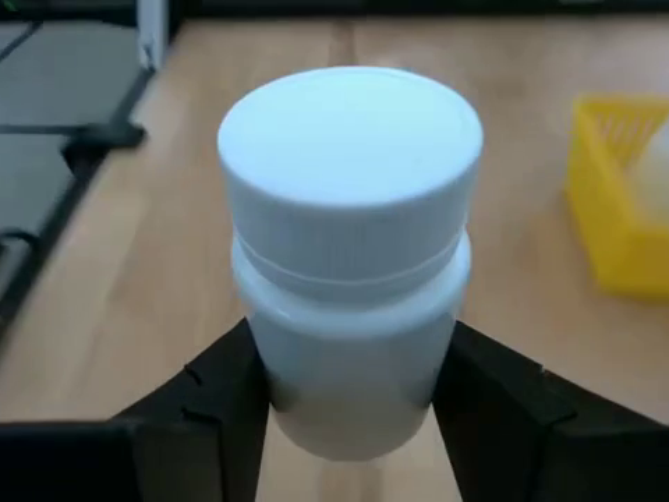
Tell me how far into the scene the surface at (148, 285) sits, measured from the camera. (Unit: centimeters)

Around 24.2 centimeters

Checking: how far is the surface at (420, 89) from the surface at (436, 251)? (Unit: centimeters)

Around 2.6 centimeters

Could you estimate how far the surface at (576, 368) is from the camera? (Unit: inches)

Around 8.5 inches

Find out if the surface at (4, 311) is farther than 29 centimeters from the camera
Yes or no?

No

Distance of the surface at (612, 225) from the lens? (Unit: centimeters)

Around 22.2 centimeters

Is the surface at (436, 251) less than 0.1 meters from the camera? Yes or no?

Yes

